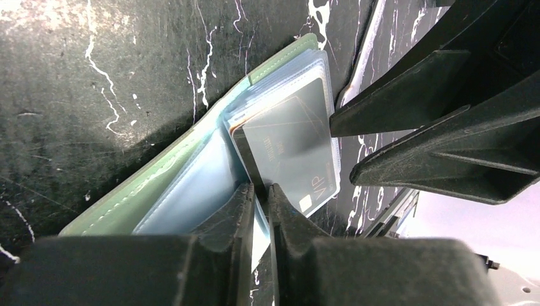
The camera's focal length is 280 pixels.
<question>Is the miss distance between the gripper's straight path and the grey-blue card at (292, 153) greater than 3.1 cm? Write 1 for yes and 0 for no.</question>
<answer>0</answer>
<question>What horizontal direction, left or right, takes the card holder at (127, 201) to the grey-blue card at (292, 153) in this picture?</question>
<answer>right</answer>
<question>Direction in the image for moving the card holder at (127, 201) to the grey-blue card at (292, 153)? Answer up or down.</question>
<answer>up</answer>
<question>If the robot picked up the grey-blue card at (292, 153) and carried it to the card holder at (127, 201), would that object end up farther from the camera or closer to it than where it started?</question>
<answer>closer</answer>
